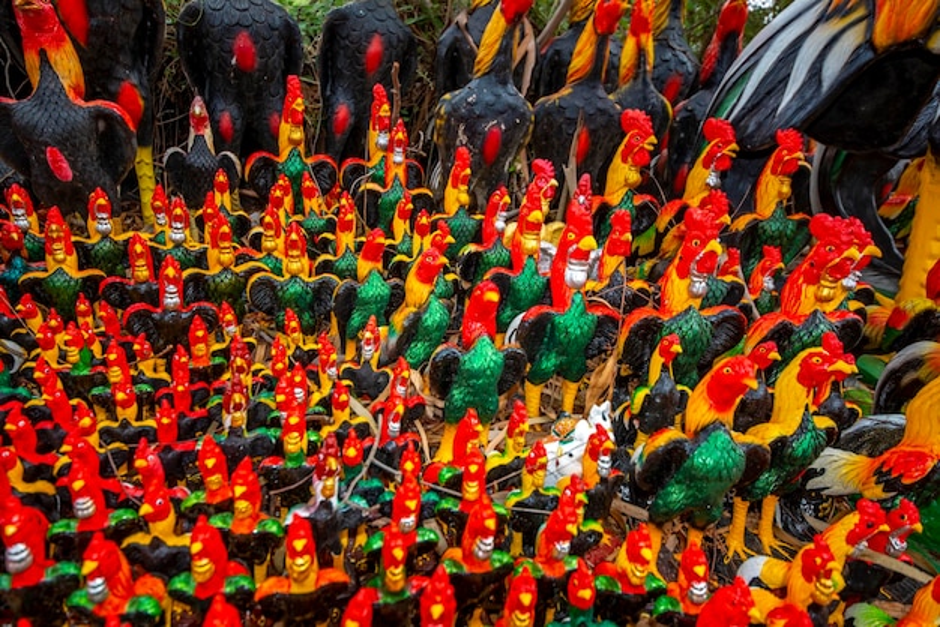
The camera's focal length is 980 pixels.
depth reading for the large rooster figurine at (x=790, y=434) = 4.7 feet
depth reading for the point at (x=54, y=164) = 5.6 feet
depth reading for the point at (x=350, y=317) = 5.4 feet
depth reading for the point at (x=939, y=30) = 5.3 feet
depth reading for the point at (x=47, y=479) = 4.4 feet
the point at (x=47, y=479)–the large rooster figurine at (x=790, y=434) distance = 3.5 feet
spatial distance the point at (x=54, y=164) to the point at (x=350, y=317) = 1.9 feet
